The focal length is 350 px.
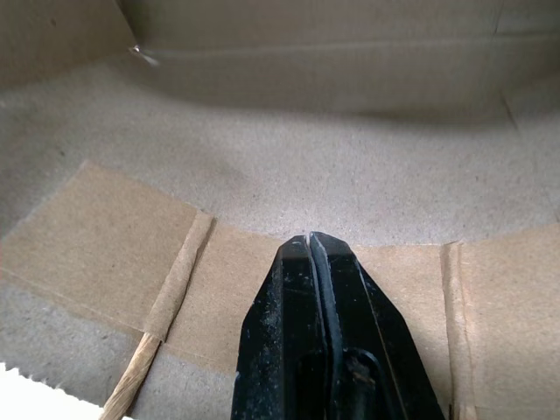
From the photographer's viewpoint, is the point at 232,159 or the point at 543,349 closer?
the point at 543,349

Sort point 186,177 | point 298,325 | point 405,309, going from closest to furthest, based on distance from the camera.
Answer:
point 298,325 < point 405,309 < point 186,177

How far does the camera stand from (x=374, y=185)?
127mm

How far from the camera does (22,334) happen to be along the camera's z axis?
0.298ft

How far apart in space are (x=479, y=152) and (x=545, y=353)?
0.07 metres

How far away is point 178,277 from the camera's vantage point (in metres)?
0.10

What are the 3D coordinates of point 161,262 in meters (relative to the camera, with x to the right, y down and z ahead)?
(-0.035, 0.016, 0.107)

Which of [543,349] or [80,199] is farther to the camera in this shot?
[80,199]

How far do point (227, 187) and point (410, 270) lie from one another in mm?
71

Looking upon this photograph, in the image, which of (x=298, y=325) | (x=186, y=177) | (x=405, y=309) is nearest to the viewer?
(x=298, y=325)

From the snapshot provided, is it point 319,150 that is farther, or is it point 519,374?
point 319,150

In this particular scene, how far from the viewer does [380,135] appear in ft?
0.47

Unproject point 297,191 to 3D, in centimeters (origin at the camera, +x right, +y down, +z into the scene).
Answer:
(0.8, -0.7, 13.0)

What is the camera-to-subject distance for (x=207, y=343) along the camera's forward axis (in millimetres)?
92

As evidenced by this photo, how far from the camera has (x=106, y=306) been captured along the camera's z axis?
9.5 centimetres

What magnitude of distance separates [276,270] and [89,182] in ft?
0.28

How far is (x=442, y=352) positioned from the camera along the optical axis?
8.4 centimetres

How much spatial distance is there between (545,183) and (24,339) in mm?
164

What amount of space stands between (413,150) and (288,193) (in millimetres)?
53

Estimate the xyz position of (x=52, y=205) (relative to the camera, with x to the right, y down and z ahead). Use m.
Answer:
(-0.074, -0.001, 0.114)

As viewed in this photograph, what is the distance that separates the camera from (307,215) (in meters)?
0.12

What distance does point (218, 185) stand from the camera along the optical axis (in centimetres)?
13.3
